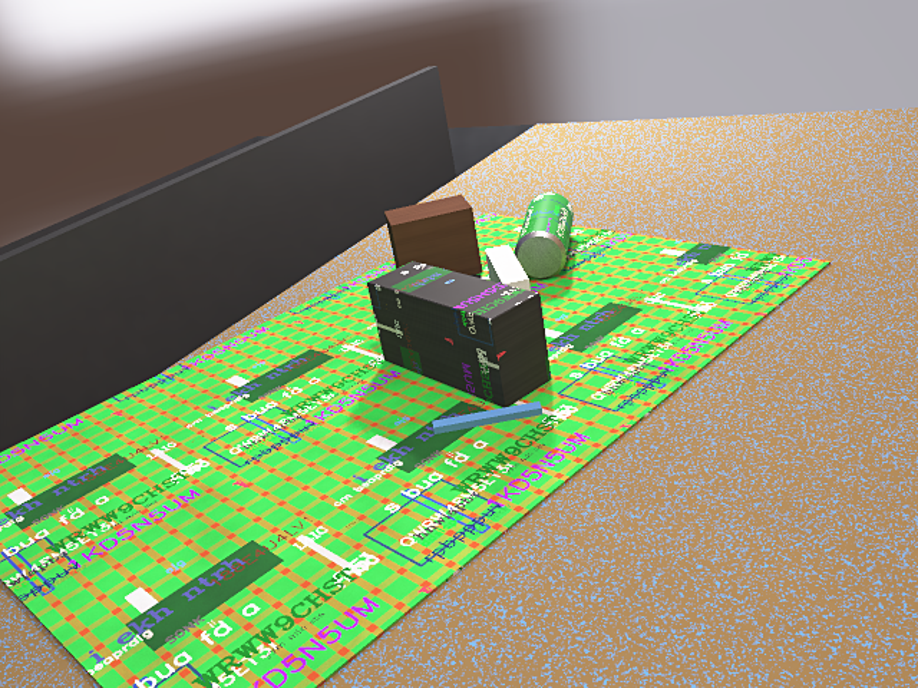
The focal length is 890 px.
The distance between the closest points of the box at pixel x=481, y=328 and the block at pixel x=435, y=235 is 12.8 centimeters.
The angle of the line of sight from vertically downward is 64°.
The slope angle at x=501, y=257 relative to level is 0°.
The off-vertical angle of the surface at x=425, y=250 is 0°.
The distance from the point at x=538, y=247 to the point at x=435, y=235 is 11.2 centimeters.
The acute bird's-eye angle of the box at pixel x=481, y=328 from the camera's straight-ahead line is 38°.
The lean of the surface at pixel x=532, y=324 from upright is 0°.
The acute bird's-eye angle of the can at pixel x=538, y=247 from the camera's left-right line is 80°.
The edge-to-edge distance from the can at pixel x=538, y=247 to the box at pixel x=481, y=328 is 13.5 centimeters.
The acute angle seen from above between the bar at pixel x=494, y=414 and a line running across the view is 5°.
